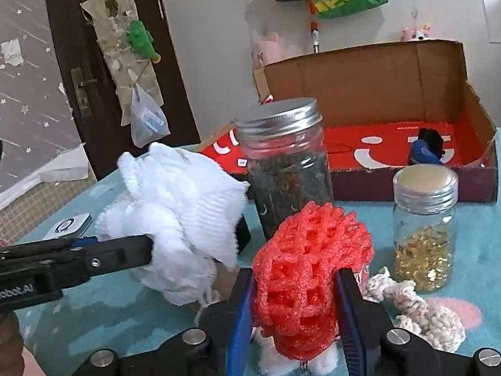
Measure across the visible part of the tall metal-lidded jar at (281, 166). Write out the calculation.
Actual size: about 5.4 cm
Opposite edges: (247, 175), (326, 155)
Size in pixels = sqrt((326 - 247)^2 + (175 - 155)^2) = 81 px
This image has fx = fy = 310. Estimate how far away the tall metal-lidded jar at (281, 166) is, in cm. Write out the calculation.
Depth = focal length * actual size / size in pixels = 310 * 5.4 / 81 = 20.7 cm
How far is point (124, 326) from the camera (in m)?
0.216
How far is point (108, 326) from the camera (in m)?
0.217
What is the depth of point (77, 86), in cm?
114.5
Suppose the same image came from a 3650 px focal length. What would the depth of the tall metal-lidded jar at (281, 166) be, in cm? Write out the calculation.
Depth = focal length * actual size / size in pixels = 3650 * 5.4 / 81 = 243.3 cm
